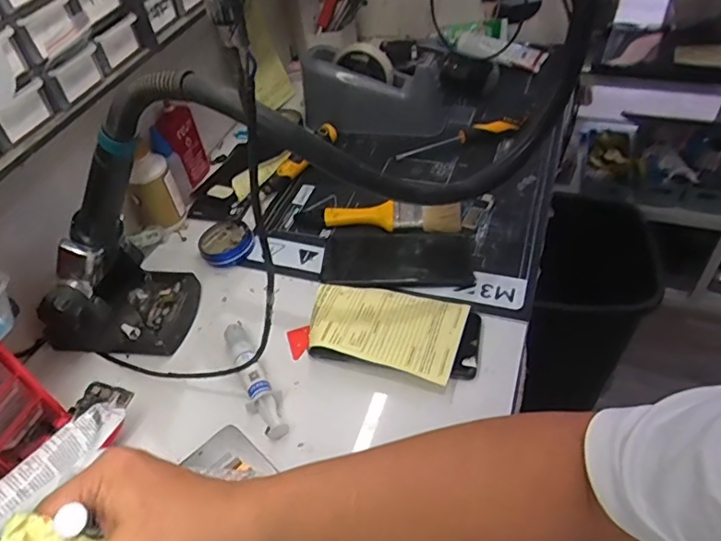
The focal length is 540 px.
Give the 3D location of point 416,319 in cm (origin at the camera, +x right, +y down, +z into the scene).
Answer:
(5.5, 4.8, 52.8)

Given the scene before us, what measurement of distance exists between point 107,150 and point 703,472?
44.4 centimetres

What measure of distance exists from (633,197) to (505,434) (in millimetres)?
1090

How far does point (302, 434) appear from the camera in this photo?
48.0 cm

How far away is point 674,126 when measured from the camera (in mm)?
1508

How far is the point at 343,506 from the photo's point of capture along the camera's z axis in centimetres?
34.1

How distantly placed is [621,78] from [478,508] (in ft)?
3.757

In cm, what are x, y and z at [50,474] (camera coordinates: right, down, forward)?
(-25.3, 16.6, 44.4)

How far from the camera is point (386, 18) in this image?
1.079m

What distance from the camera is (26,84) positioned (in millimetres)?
398

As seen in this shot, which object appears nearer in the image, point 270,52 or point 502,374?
point 502,374

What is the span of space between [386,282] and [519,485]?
0.855ft

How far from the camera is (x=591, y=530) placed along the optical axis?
1.215 ft

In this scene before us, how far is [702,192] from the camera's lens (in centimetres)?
129.6

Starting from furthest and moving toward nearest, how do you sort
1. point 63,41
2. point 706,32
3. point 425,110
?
point 706,32 > point 425,110 > point 63,41

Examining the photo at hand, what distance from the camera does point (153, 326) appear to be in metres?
0.567

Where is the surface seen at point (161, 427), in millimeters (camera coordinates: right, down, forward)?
(-187, 147, 510)

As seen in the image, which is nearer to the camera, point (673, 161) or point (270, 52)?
point (270, 52)

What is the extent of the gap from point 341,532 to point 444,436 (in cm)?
9.5

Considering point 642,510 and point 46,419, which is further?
point 46,419

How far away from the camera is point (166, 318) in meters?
0.563

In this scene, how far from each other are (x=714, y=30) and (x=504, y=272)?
1.106 m

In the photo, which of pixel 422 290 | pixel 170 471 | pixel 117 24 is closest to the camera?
pixel 170 471
